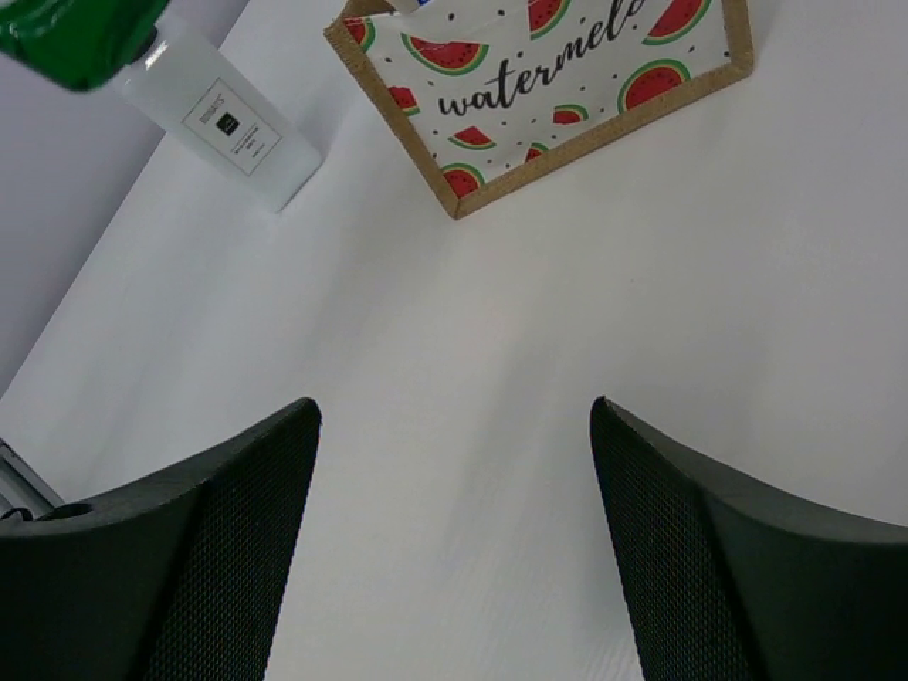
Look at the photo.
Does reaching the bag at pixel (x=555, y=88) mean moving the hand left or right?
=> right
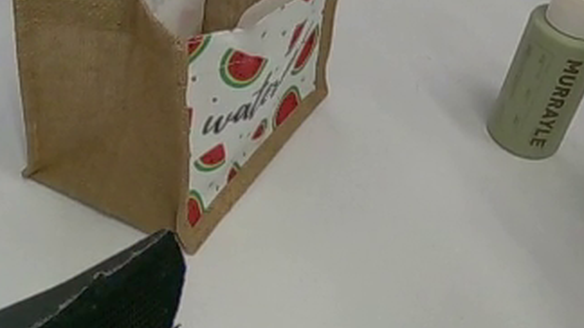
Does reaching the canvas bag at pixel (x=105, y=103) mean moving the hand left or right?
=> left
